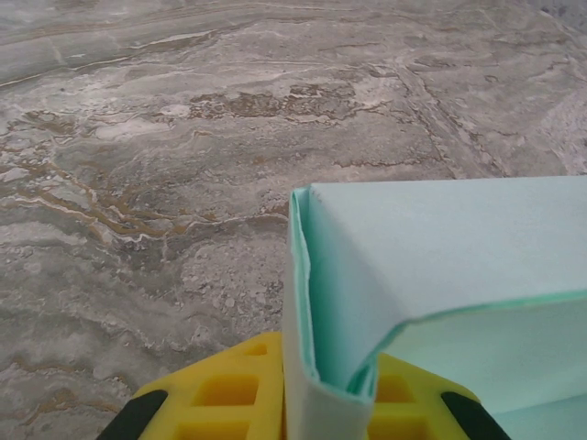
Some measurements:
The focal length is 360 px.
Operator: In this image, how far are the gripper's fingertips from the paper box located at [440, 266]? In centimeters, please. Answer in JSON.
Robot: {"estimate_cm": 4.5}
